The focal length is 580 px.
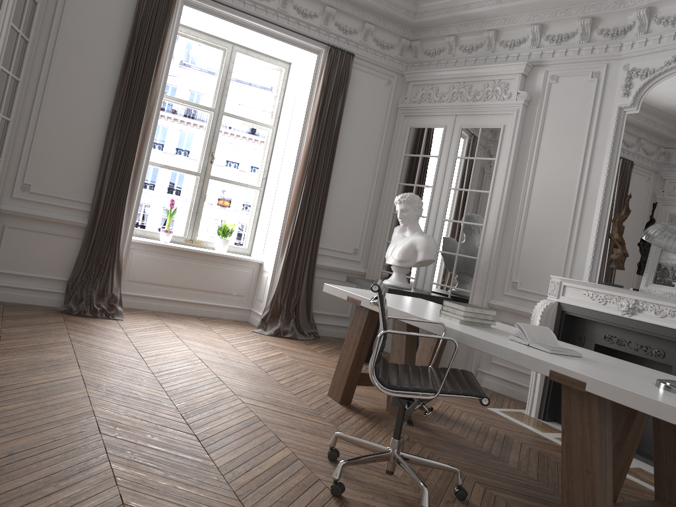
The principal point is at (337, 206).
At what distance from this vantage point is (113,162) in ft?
17.4

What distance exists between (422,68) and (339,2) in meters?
1.21

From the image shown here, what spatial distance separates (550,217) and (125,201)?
12.8 ft

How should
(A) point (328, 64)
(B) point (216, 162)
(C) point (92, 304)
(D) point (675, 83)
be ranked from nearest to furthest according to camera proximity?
(D) point (675, 83) < (C) point (92, 304) < (A) point (328, 64) < (B) point (216, 162)

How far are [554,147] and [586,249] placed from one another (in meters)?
1.01

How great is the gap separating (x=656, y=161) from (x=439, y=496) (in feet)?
10.7

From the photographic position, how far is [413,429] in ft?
12.1

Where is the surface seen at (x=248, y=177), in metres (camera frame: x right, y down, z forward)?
(-1.47, -0.48, 9.60)

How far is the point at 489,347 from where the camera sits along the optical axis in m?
2.77

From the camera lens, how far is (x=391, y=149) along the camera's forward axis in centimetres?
673

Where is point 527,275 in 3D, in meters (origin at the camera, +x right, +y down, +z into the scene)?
(1.75, 0.64, 5.39)

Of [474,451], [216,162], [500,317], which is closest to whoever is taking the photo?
[474,451]

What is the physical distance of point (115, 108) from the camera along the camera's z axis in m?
5.30

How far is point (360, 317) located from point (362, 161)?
3032 mm

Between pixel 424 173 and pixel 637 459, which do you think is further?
pixel 424 173

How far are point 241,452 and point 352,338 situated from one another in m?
1.33

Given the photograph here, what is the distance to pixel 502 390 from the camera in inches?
210

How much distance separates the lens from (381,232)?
664cm

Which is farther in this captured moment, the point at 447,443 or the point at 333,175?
the point at 333,175

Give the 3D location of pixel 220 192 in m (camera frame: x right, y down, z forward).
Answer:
(-1.91, -0.22, 9.46)

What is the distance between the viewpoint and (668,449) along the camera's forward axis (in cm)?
267

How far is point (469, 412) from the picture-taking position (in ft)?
14.4
